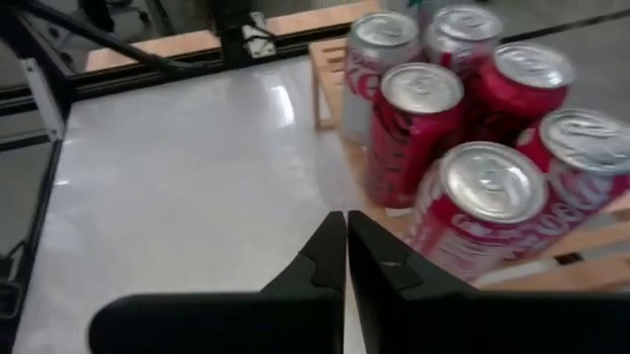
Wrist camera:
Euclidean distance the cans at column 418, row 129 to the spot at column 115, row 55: 80.2 centimeters.
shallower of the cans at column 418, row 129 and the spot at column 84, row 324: The cans at column 418, row 129.
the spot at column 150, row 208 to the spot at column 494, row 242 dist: 50.3 centimeters.
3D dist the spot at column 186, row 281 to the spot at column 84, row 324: 13.6 centimeters.
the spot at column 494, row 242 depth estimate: 17.2 centimeters.
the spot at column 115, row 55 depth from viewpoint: 75.2 centimeters.
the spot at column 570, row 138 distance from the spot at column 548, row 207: 4.4 centimeters.
